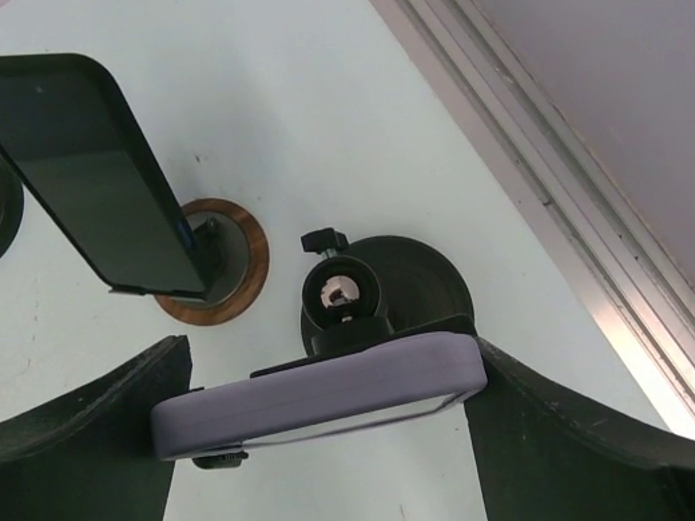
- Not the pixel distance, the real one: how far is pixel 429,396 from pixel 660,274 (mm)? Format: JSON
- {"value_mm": 307}
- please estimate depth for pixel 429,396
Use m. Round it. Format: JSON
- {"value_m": 0.10}
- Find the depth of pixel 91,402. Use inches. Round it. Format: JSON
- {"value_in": 4}
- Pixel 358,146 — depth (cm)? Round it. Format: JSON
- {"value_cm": 37}
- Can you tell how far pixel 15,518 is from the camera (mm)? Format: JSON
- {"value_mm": 58}
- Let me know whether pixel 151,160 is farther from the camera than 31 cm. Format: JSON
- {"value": false}
